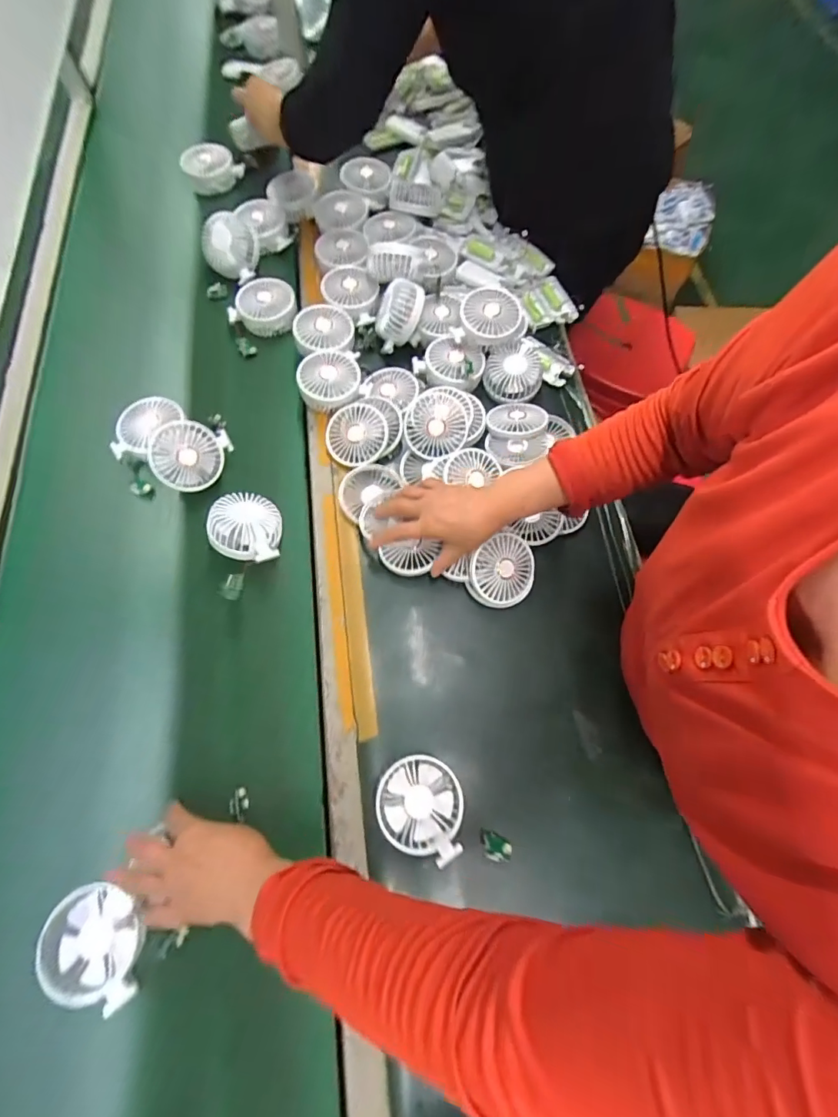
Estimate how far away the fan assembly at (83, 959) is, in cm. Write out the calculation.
Edges: (105, 881), (106, 1019)
Actual size: about 13.2 cm
Apparent size = sqrt((106 - 105)^2 + (1019 - 881)^2) = 138 px
Focal length: about 460 px
Depth = focal length * actual size / apparent size = 460 * 13.2 / 138 = 44.0 cm
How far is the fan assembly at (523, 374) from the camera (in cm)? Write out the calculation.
Edges: (486, 393), (567, 358)
Actual size: about 13.4 cm
Apparent size = sqrt((567 - 486)^2 + (393 - 358)^2) = 88 px
Depth = focal length * actual size / apparent size = 460 * 13.4 / 88 = 70.0 cm
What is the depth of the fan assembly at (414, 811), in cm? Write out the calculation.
Edges: (419, 754), (419, 858)
Actual size: about 11.4 cm
Apparent size = 858 - 754 = 104 px
Depth = focal length * actual size / apparent size = 460 * 11.4 / 104 = 50.4 cm
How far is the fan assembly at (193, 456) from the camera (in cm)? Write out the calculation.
Edges: (147, 445), (230, 445)
Actual size: about 11.1 cm
Apparent size = 230 - 147 = 83 px
Depth = focal length * actual size / apparent size = 460 * 11.1 / 83 = 61.5 cm
